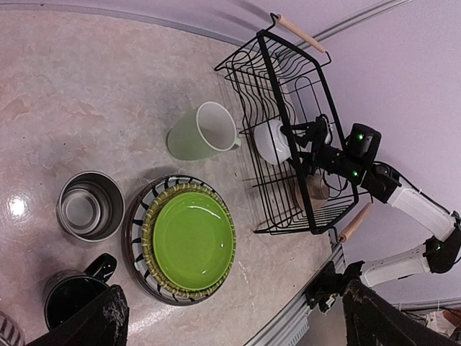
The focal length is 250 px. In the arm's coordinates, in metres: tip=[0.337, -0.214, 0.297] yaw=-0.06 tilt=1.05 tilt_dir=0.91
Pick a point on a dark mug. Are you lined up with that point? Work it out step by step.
Dark mug: pixel (70, 288)
Where the gripper would land if lowered vertically: (91, 268)
Gap right in the image ~ -0.030 m
Gap up in the image ~ -0.023 m
Image right, in the arm's axes = (cos(yaw), sin(yaw)) = (cos(-0.06), sin(-0.06)) = (0.998, -0.060)
Image up, in the arm's axes = (-sin(yaw), cos(yaw)) = (0.060, 0.998)
Move = gap right * image right + gap up * image up = -0.030 * (0.998, -0.060) + (-0.023) * (0.060, 0.998) = (-0.031, -0.021) m
New position = tip + move = (0.337, -0.214) + (-0.031, -0.021) = (0.306, -0.235) m
Distance to move = sqrt((-0.031)**2 + (-0.021)**2) = 0.037 m
Lined up (within 0.02 m)? 0.037 >= 0.02, so no
